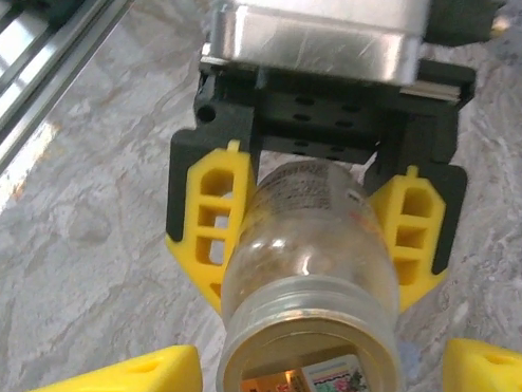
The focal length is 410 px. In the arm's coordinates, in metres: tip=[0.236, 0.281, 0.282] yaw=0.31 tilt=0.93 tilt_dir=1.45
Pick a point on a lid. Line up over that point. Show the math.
Lid: pixel (310, 379)
Spot straight below the gripper: (322, 361)
Error right in the picture ≈ -0.004 m
Error up in the picture ≈ -0.004 m
Picture right, in the arm's axes = (cos(yaw), sin(yaw)) = (cos(0.31), sin(0.31)) = (0.952, 0.305)
Picture up, in the arm's axes = (-sin(yaw), cos(yaw)) = (-0.305, 0.952)
Move = error right × picture right + error up × picture up = -0.004 × (0.952, 0.305) + (-0.004) × (-0.305, 0.952) = (-0.003, -0.005) m
Goal = tip + move = (0.236, 0.281) + (-0.003, -0.005) = (0.233, 0.276) m
Length of the move = √((-0.003)² + (-0.005)²) = 0.006 m
Lined up before the move (within 0.02 m)? 0.006 < 0.02, so yes
